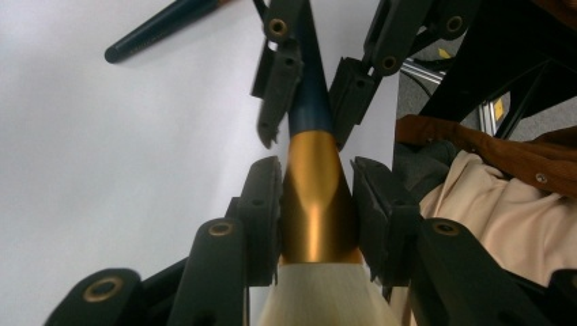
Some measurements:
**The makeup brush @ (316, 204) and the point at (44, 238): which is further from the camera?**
The point at (44, 238)

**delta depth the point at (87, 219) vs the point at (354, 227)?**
76 mm

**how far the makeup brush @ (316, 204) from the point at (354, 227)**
14 mm

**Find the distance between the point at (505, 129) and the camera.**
1079 mm

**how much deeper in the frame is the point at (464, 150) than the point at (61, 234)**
236 mm

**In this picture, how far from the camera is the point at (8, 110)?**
168 mm

